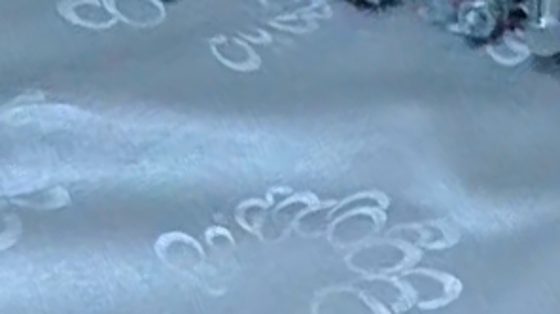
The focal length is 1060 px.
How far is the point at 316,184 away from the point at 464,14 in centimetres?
8.9

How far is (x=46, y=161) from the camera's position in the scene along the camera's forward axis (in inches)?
12.11

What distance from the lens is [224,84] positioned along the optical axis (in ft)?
1.084

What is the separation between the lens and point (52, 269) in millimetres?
286

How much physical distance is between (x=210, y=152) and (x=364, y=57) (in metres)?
0.069

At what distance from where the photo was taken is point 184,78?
13.18 inches

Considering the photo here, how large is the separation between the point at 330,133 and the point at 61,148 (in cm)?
7.9

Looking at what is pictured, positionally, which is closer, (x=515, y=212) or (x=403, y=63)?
(x=515, y=212)

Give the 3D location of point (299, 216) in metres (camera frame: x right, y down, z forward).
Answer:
(0.006, 0.017, 0.299)

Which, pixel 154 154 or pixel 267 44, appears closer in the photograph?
pixel 154 154

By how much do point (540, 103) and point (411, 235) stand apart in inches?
2.81

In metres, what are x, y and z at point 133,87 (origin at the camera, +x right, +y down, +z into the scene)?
(-0.045, -0.021, 0.328)

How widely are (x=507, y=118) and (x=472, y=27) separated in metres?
0.040

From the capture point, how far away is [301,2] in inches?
14.34

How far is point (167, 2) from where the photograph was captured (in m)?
0.365

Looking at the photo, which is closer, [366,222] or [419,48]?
[366,222]

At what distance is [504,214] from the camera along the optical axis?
299 millimetres

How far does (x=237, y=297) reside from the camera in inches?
11.01

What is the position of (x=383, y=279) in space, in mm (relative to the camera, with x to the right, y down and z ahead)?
(28, 33, 284)

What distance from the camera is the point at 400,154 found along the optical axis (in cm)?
31.3

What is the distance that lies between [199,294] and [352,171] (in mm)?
61
